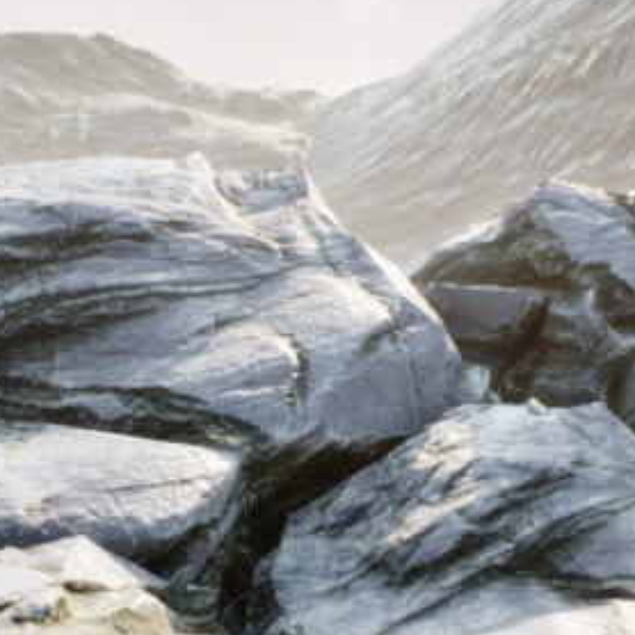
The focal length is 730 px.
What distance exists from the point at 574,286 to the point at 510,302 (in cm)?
142

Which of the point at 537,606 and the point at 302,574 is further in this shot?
the point at 302,574

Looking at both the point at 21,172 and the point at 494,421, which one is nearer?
the point at 494,421

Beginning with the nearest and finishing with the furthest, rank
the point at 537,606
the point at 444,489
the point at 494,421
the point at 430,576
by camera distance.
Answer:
the point at 537,606
the point at 430,576
the point at 444,489
the point at 494,421

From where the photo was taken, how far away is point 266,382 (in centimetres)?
1124

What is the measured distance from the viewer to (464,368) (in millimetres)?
14055

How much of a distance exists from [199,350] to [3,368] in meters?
3.27

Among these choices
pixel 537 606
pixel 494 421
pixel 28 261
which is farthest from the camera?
pixel 28 261

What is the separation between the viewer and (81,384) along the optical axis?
11478 millimetres

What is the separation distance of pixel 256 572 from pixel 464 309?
8.91m

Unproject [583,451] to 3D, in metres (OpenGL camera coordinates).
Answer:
(4.11, -2.09, -11.23)

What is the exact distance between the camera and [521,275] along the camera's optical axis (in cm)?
1809

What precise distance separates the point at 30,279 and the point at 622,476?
1055cm

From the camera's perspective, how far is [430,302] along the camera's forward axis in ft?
57.9

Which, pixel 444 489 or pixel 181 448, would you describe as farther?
pixel 444 489

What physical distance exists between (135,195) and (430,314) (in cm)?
707

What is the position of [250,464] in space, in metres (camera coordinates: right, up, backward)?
(-0.95, -2.09, -10.17)

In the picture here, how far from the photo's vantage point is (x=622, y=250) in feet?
53.2

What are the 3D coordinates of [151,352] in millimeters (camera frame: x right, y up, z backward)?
(-2786, -627, -12248)

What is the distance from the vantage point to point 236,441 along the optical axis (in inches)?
401

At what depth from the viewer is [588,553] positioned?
9548mm

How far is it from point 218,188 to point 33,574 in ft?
39.1

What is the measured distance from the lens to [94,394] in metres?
11.3
